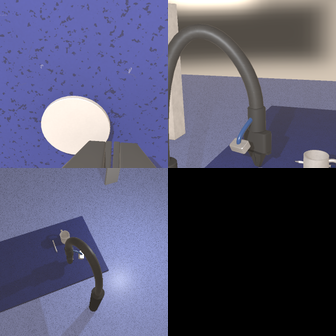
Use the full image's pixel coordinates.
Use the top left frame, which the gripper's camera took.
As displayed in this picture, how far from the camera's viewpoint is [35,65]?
0.102 metres

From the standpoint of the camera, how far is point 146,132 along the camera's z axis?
0.359ft

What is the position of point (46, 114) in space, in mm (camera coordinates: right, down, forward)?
(-13, 11, 108)

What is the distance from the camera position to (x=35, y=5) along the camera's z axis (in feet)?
0.301

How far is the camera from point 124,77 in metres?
0.100

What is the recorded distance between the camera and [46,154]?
0.395 feet

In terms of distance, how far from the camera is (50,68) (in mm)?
102

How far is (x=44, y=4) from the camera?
0.091 meters

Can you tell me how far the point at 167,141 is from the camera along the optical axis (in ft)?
0.361

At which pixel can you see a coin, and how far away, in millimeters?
(74, 123), 109 millimeters
